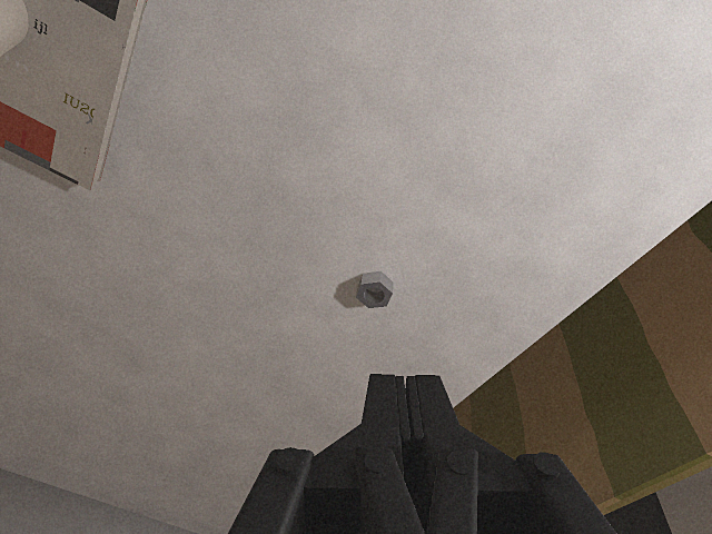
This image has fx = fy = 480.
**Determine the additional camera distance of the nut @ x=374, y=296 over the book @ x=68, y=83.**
0.116 meters.

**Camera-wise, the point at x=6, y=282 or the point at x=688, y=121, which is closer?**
The point at x=688, y=121.

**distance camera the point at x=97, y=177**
0.433 meters.

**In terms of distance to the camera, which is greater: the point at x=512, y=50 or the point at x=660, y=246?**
The point at x=660, y=246.

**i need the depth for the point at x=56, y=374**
0.638 meters.

